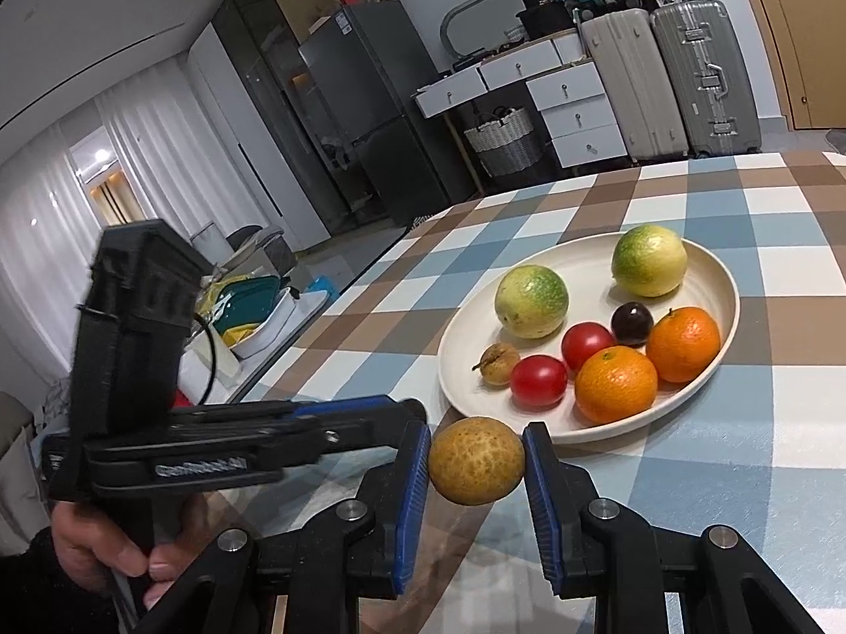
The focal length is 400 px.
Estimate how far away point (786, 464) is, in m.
0.13
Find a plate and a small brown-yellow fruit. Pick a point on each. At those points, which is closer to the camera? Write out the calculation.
Plate: pixel (724, 283), depth ~ 20.8 cm
Small brown-yellow fruit: pixel (475, 467), depth ~ 10.8 cm
Compare the depths: 10.8 < 20.8
Answer: small brown-yellow fruit
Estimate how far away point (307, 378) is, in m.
0.39
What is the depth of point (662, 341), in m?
0.18
